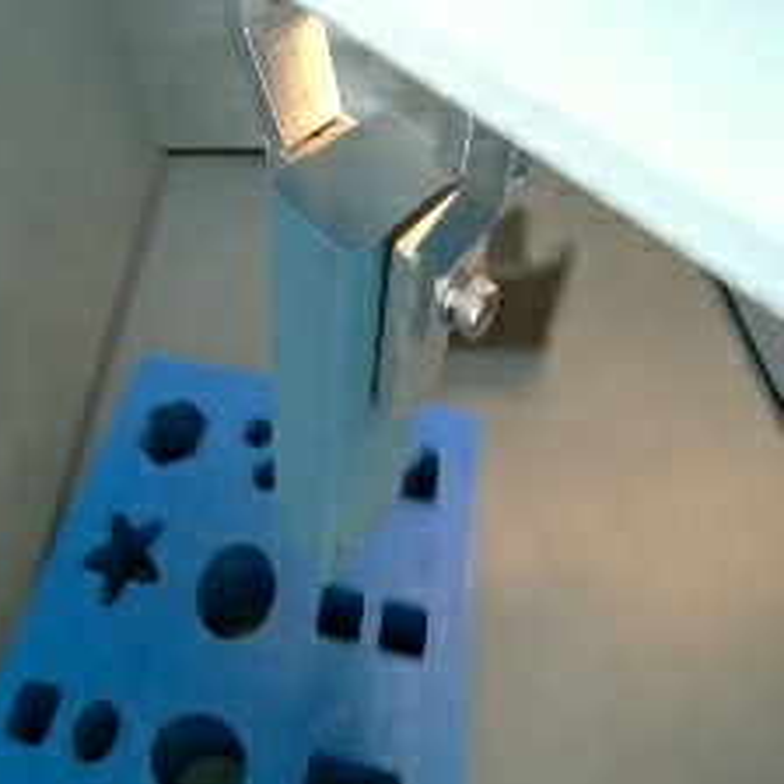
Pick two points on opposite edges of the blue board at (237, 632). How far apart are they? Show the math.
Actual size ≈ 23.1 cm
Endpoints: (24, 619), (471, 647)
Apparent size = √((471 - 24)² + (647 - 619)²) = 448 px
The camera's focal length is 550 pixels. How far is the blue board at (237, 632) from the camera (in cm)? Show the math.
Depth = focal length · actual size / apparent size = 550 · 23.1 / 448 = 28.4 cm
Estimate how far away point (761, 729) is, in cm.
29.8
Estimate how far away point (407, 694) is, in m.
0.263
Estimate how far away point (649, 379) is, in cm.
42.5
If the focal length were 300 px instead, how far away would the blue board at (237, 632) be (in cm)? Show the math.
Depth = focal length · actual size / apparent size = 300 · 23.1 / 448 = 15.5 cm
